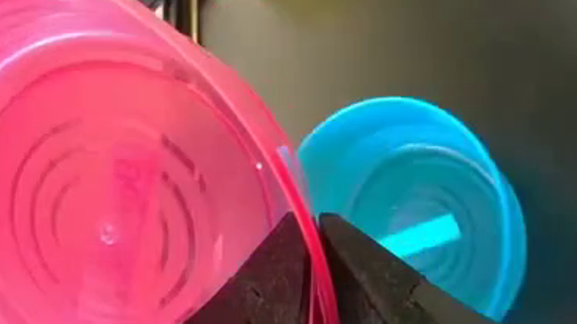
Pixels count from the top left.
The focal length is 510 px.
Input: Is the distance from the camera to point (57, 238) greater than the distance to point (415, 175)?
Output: No.
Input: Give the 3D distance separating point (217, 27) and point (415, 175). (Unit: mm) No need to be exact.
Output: 226 millimetres.
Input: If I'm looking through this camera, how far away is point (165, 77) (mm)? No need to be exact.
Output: 115 millimetres.
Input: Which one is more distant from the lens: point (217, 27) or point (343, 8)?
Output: Point (217, 27).
